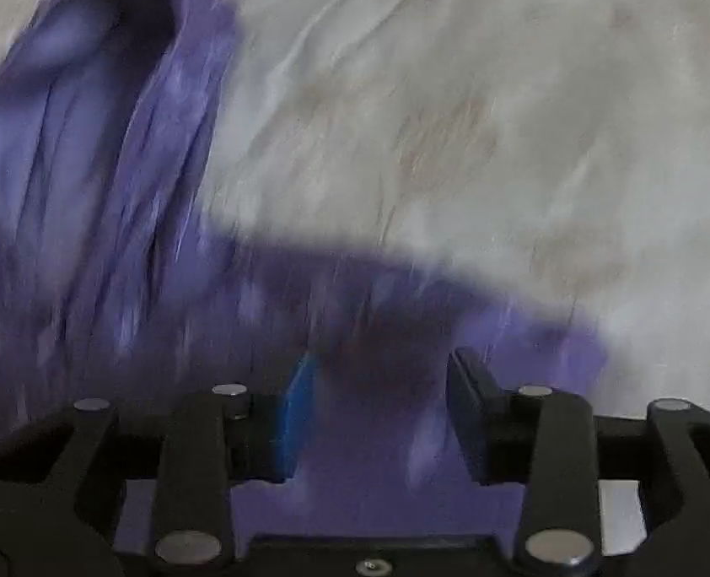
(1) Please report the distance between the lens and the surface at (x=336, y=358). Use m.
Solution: 0.203m.
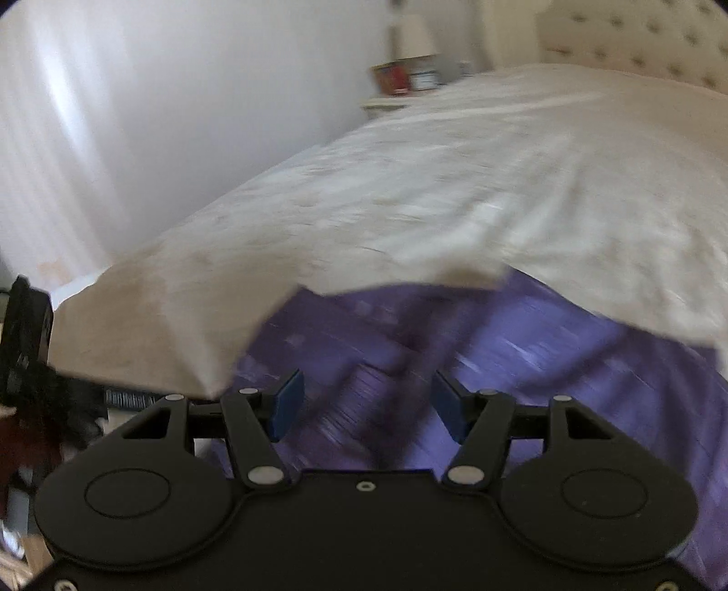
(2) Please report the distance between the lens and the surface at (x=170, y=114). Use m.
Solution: 0.845m.
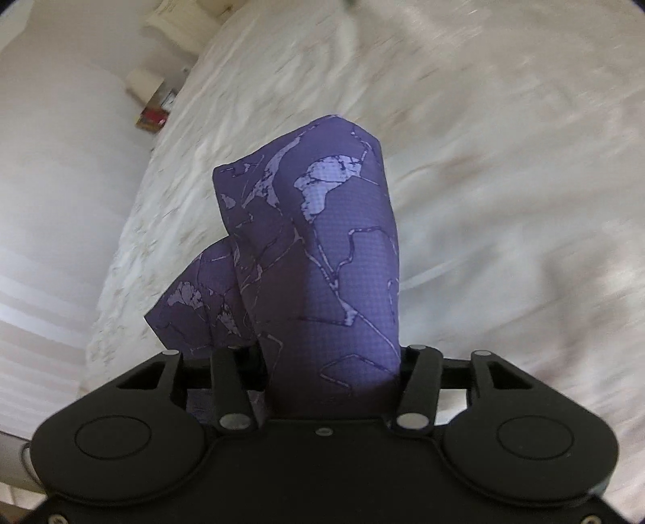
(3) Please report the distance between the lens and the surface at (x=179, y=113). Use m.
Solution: 0.798m.
